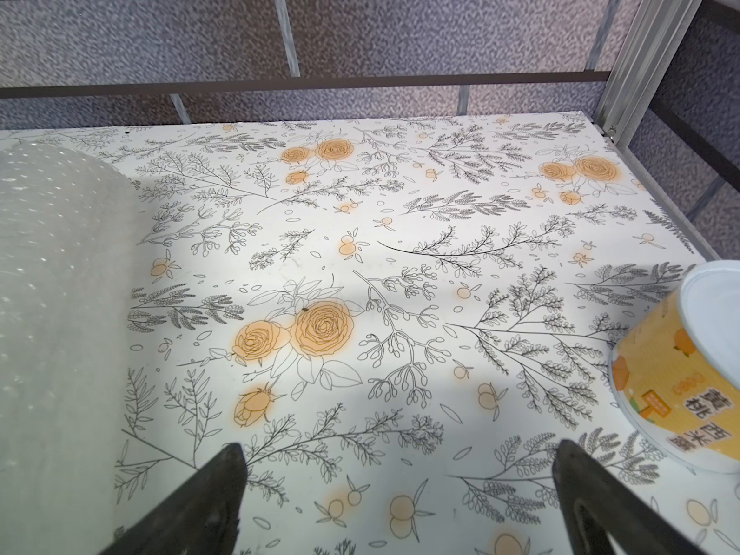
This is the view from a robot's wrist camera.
Query: After a 90-degree counterclockwise rotation of the image, is the yellow can seen at (716, 401) positioned above or below the whitish bubble wrap roll seen at (37, 221)?
Result: above
Query: If a vertical line is drawn on the image halfway between the yellow can seen at (716, 401) and the whitish bubble wrap roll seen at (37, 221), is the yellow can seen at (716, 401) to its left or right?
Result: right
Query: In a y-up frame laid over the photo, is the y component of the offset vector from the whitish bubble wrap roll seen at (37, 221) toward the yellow can seen at (716, 401) negative or positive?
Result: negative
Query: With y measured upward from the image's bottom edge, which of the whitish bubble wrap roll seen at (37, 221) or the yellow can seen at (716, 401) comes first when sorting by y descending?
Result: the whitish bubble wrap roll
